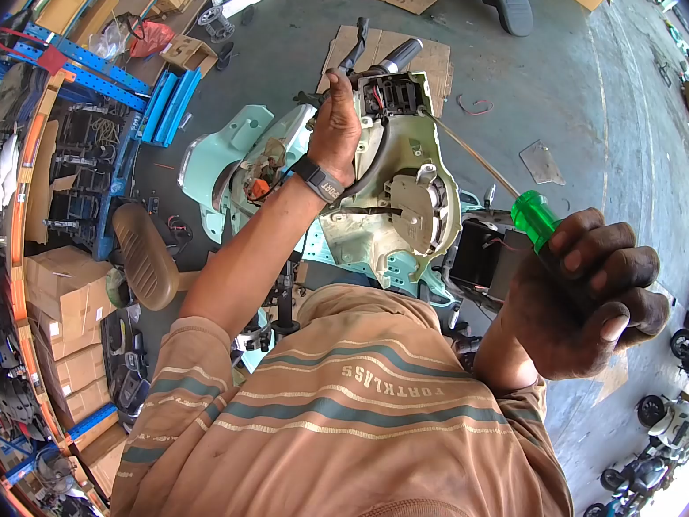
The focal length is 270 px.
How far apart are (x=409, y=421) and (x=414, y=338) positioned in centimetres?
13.4

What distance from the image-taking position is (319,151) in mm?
269

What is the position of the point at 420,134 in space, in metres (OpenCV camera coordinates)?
(0.097, -0.159, 0.317)

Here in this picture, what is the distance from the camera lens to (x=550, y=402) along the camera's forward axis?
4.698ft

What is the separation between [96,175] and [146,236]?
39.43 inches

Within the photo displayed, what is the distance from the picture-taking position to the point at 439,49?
1301 mm

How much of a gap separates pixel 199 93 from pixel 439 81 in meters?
1.588

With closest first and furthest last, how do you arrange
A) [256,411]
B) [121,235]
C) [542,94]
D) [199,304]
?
[256,411]
[199,304]
[121,235]
[542,94]

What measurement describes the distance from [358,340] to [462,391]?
132 millimetres

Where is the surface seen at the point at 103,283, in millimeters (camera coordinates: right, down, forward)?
(-1643, 171, 1305)

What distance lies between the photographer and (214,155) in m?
0.618

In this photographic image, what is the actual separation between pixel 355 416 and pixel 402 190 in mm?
290

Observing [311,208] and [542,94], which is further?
[542,94]

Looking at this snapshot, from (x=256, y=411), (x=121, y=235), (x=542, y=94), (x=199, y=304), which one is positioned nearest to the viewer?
(x=256, y=411)

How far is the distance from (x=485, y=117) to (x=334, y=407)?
1.696 m

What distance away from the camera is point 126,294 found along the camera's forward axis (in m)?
1.347

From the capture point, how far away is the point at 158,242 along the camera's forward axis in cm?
106.1

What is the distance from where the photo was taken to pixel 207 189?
25.63 inches

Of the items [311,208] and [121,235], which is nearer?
[311,208]

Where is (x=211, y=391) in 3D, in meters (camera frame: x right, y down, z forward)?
(-0.125, 0.126, 0.214)

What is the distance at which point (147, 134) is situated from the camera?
133.5cm

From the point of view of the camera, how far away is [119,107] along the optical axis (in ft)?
4.075
